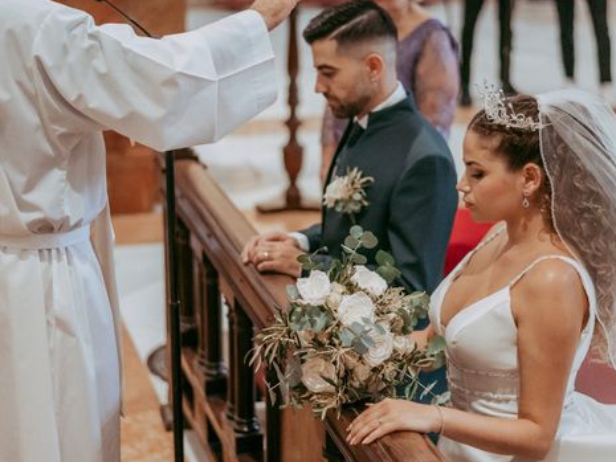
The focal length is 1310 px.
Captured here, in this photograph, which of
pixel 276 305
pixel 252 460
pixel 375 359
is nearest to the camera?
pixel 375 359

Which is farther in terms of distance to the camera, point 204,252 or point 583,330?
point 204,252

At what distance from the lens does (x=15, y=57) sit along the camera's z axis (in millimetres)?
3053

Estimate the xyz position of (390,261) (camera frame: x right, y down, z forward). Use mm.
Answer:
(185, 69, 2948)

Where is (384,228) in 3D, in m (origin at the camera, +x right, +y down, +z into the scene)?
(0.22, -0.01, 3.73)

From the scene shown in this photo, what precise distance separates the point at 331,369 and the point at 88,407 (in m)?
0.84

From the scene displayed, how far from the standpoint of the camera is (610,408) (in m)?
3.40

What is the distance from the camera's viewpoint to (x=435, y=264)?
3.65 metres

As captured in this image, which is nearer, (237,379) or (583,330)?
(583,330)

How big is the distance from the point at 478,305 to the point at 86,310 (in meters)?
1.02

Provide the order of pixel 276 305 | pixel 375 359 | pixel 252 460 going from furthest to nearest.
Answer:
pixel 252 460
pixel 276 305
pixel 375 359

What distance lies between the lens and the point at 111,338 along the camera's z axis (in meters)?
3.52

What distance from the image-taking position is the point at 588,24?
14238mm

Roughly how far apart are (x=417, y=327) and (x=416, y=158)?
0.67 m

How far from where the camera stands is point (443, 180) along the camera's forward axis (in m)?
3.62

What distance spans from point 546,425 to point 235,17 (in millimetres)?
1227

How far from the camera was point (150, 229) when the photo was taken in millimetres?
7420

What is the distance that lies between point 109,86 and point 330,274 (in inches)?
26.2

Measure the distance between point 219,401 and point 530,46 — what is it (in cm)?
911

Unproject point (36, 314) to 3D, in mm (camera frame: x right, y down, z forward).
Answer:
(-680, 209, 3301)

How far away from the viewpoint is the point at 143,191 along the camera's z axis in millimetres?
7674

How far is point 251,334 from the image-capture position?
4144 mm
